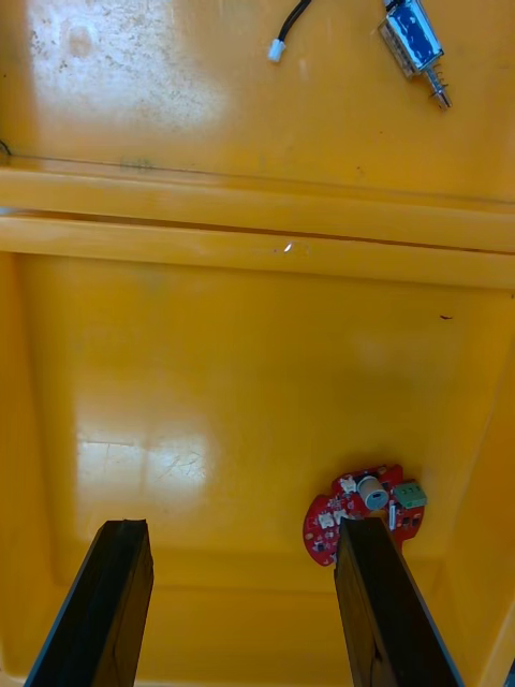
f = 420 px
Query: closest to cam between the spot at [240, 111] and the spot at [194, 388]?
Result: the spot at [240, 111]
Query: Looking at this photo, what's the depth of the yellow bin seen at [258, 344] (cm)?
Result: about 26 centimeters
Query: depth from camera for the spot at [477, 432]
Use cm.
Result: about 28 centimeters
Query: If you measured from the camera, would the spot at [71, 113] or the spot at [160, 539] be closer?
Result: the spot at [71, 113]
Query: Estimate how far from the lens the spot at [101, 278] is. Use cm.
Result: about 25 centimeters
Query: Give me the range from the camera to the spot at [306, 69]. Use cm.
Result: about 21 centimeters
